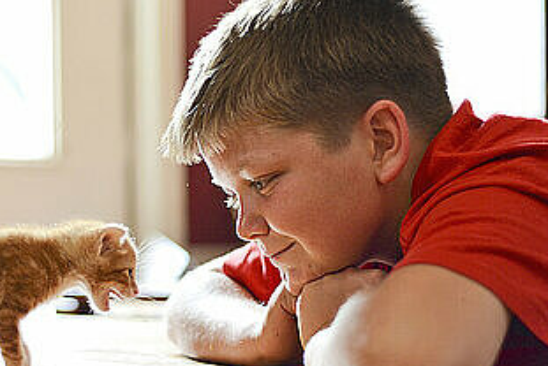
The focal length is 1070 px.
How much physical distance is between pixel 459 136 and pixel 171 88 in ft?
9.47

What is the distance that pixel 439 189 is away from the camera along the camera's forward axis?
3.41 feet

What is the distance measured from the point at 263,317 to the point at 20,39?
2684 millimetres

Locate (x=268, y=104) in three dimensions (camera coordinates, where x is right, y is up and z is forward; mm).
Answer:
(-6, 78, 1080)

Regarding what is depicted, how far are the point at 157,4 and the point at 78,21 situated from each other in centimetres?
30

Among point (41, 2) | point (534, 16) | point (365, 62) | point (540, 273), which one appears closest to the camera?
point (540, 273)

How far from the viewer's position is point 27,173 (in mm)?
3623

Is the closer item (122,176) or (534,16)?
(534,16)

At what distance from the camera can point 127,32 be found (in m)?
4.00

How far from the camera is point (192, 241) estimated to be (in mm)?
3933

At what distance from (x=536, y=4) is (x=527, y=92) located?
0.25 meters

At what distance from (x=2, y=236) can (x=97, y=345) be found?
59cm

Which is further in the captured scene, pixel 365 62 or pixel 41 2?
pixel 41 2

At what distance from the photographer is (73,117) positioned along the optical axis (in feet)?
12.5

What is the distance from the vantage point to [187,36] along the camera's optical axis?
3984mm

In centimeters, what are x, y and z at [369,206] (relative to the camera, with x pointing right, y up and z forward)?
(10, -2, 111)

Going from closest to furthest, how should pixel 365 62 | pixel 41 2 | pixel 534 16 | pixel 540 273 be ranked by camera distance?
pixel 540 273, pixel 365 62, pixel 534 16, pixel 41 2

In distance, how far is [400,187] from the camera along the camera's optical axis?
1130 millimetres

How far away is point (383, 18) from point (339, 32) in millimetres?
58

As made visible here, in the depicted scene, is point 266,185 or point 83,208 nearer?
point 266,185

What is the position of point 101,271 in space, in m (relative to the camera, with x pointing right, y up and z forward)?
(-0.17, -0.09, 1.07)

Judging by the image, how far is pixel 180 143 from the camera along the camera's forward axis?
3.81 feet

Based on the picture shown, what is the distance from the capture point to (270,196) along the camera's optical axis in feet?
3.55
